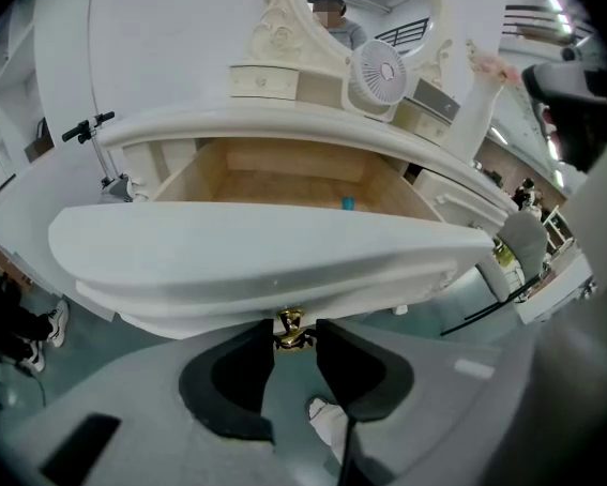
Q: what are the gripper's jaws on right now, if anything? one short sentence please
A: the jaws are at the gold knob on the front of the drawer.
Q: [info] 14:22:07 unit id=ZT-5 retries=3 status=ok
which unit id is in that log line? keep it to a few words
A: unit id ZT-5
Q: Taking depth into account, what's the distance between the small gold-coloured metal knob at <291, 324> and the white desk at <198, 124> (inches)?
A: About 8 inches.
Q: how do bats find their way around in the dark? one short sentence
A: most bats use echolocation, making calls and listening for the echoes.
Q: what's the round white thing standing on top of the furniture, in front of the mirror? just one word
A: fan
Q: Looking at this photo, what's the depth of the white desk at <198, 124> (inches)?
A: About 5 inches.
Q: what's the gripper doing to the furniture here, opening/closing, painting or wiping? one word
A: opening/closing
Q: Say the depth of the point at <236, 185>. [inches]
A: About 10 inches.
